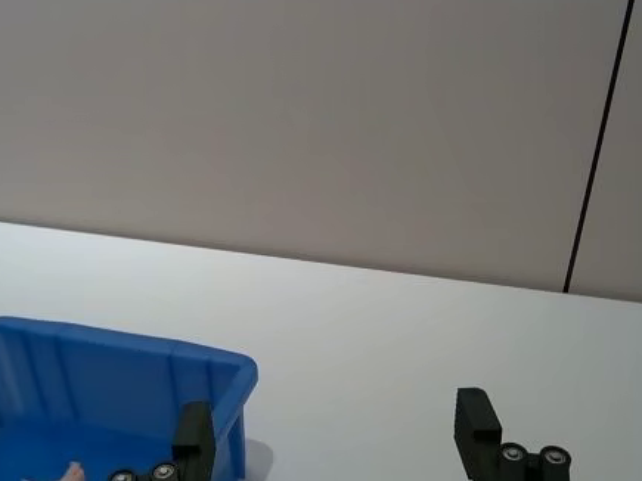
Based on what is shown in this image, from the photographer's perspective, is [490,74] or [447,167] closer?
[490,74]

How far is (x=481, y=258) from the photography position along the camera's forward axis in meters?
0.537

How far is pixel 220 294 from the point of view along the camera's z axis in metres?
0.512

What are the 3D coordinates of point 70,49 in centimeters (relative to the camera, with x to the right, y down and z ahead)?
(-23.2, -17.7, 54.1)

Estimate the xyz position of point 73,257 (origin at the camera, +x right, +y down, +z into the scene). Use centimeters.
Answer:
(-24.5, 1.7, 57.1)

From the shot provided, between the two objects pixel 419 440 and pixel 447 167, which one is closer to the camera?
pixel 419 440

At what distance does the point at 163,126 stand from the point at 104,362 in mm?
283

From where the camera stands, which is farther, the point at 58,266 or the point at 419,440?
the point at 58,266

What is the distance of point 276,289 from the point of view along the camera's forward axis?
20.50 inches

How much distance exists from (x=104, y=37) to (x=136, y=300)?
24.0 centimetres

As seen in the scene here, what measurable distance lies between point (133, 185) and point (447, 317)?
0.336 m

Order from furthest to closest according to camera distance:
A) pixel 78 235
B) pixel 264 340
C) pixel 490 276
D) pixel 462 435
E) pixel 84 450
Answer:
pixel 78 235
pixel 490 276
pixel 264 340
pixel 84 450
pixel 462 435

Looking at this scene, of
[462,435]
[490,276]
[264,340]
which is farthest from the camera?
[490,276]

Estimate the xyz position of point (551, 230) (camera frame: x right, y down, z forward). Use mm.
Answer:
(202, -8, 510)

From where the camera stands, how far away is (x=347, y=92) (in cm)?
50.0

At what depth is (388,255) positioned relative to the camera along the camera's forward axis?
558mm

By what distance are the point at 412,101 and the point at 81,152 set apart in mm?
333

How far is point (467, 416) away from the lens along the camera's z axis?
0.153 meters

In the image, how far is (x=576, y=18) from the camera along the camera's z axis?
43.7 centimetres

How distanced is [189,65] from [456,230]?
28.2 centimetres

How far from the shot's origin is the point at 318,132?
52.1 cm

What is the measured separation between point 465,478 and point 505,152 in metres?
0.274

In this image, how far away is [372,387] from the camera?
1.333 feet
